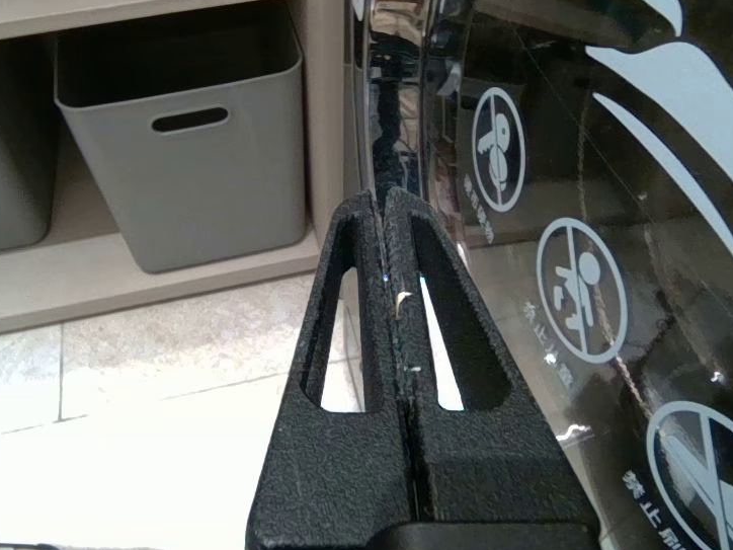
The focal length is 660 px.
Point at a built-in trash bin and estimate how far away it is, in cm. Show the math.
Position in the image: (187, 146)
Endpoints: (84, 155), (301, 121)
Size in the image = sqrt((301 - 84)^2 + (155 - 121)^2) = 220 px
True size ≈ 23.5 cm
Depth = focal length * true size / size in the image = 660 * 23.5 / 220 = 70.5 cm
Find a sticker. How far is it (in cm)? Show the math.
Position in the image: (579, 272)
Endpoints: (565, 218), (598, 362)
Size in the image = sqrt((598 - 565)^2 + (362 - 218)^2) = 148 px
True size ≈ 5.1 cm
Depth = focal length * true size / size in the image = 660 * 5.1 / 148 = 22.7 cm
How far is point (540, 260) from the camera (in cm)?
25.1
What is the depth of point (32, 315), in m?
0.860
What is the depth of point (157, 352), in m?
0.854
